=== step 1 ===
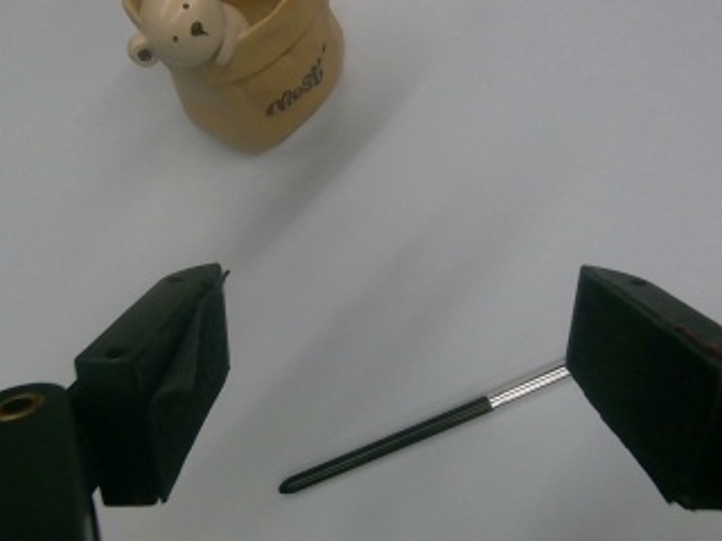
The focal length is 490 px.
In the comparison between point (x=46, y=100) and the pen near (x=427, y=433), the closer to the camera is the pen near (x=427, y=433).
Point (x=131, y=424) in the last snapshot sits 6.7 centimeters from the camera.
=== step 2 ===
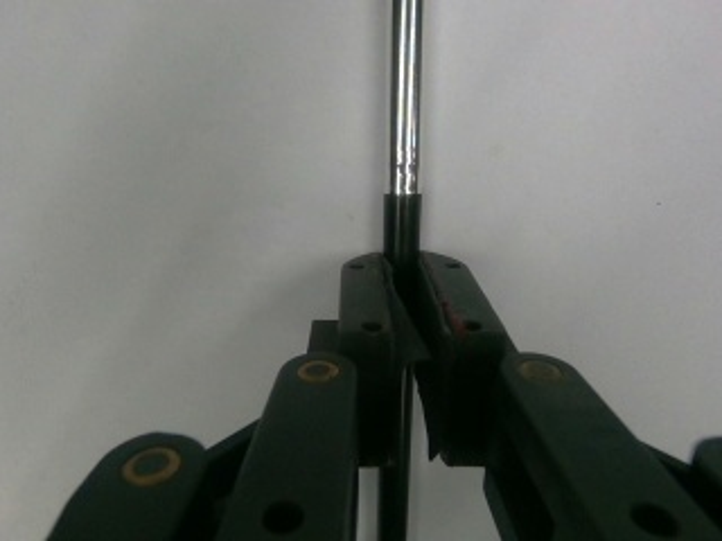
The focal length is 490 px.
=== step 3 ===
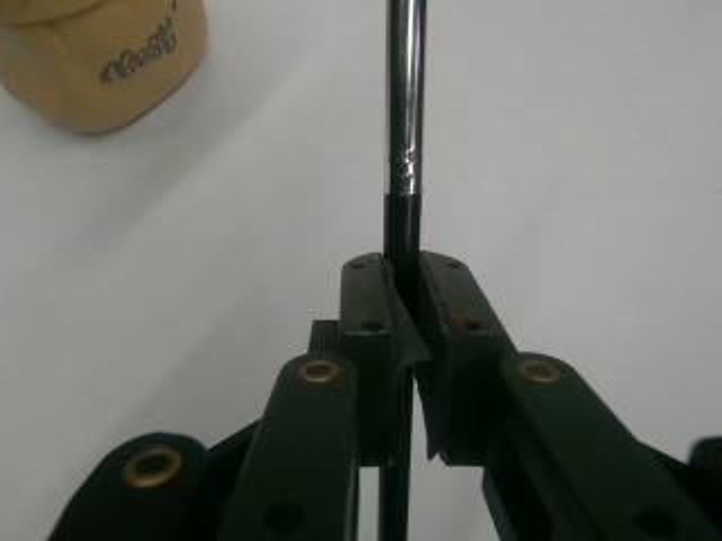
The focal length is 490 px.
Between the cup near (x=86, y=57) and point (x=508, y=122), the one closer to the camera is the cup near (x=86, y=57).
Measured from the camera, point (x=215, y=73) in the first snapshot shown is 18.6 centimeters away.
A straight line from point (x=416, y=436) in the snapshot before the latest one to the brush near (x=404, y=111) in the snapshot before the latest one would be 6.5 centimeters long.
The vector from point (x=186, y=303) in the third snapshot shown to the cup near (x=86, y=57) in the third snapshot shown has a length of 9.4 centimeters.
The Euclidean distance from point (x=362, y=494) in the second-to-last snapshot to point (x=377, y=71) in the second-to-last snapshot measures 8.6 centimeters.
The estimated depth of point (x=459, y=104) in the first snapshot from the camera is 24.8 centimeters.
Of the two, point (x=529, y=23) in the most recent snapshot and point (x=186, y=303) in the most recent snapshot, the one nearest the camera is point (x=186, y=303) in the most recent snapshot.
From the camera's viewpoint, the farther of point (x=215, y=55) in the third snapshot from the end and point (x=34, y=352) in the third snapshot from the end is point (x=34, y=352) in the third snapshot from the end.
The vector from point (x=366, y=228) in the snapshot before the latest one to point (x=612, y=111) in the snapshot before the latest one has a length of 5.6 centimeters.
